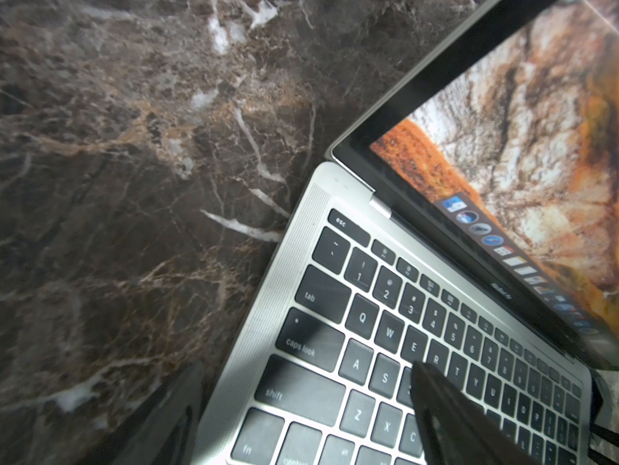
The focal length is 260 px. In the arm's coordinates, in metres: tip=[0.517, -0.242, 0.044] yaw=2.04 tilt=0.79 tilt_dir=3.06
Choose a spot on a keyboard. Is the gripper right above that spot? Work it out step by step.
Keyboard: at (374, 315)
Spot straight below the gripper: (292, 363)
Gap right in the image ≈ 0.043 m
Gap up in the image ≈ 0.015 m
Image right, in the arm's axes = (cos(yaw), sin(yaw)) = (cos(2.04), sin(2.04)) = (-0.452, 0.892)
Image up, in the arm's axes = (-sin(yaw), cos(yaw)) = (-0.892, -0.452)
Move = gap right · image right + gap up · image up = 0.043 · (-0.452, 0.892) + 0.015 · (-0.892, -0.452) = (-0.033, 0.032) m
New position = tip + move = (0.517, -0.242) + (-0.033, 0.032) = (0.484, -0.210) m
Distance to move = √((-0.033)² + 0.032²) = 0.046 m
Lined up (within 0.02 m)? 0.046 ≥ 0.02, so no
